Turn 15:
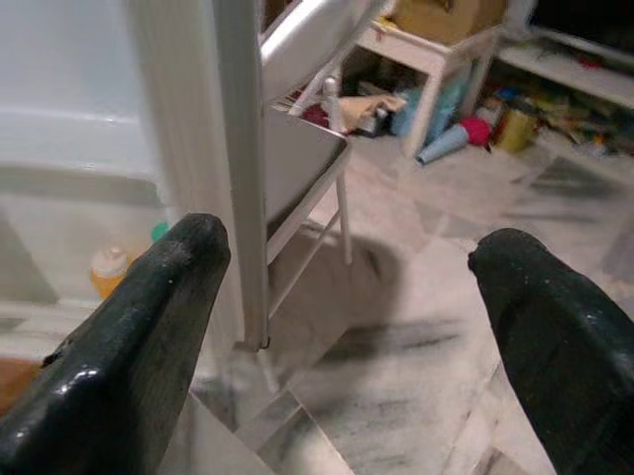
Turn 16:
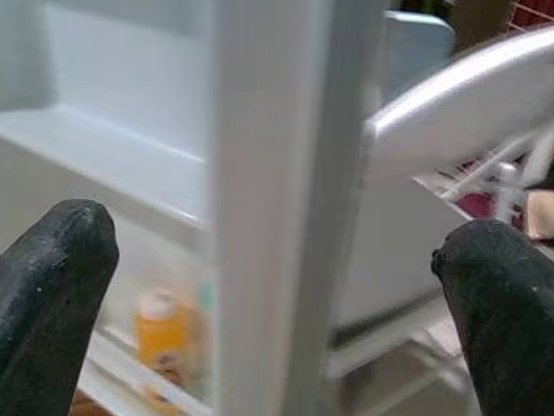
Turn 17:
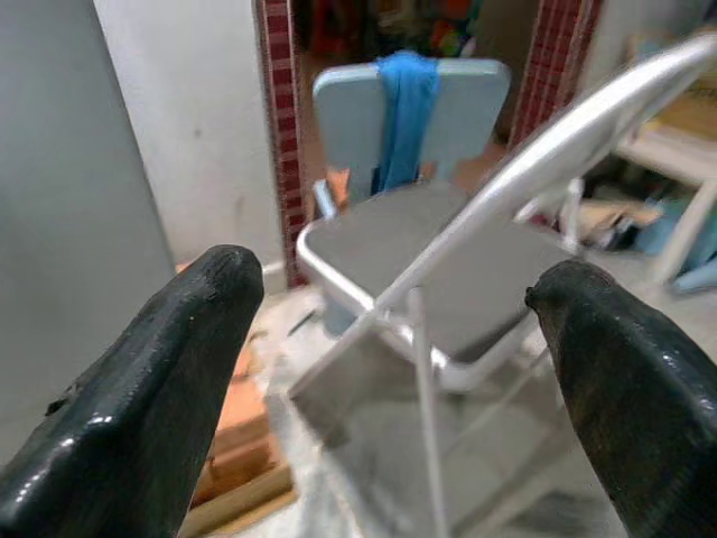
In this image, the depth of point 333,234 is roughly 0.788 meters.
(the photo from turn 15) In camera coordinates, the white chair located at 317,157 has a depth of 0.770 meters.
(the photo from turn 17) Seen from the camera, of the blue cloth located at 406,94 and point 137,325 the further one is the blue cloth located at 406,94.
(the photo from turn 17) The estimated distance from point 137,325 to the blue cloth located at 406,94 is 0.802 meters.
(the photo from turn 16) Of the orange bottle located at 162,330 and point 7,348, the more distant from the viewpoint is the orange bottle located at 162,330.
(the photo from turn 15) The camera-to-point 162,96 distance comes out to 0.262 meters.
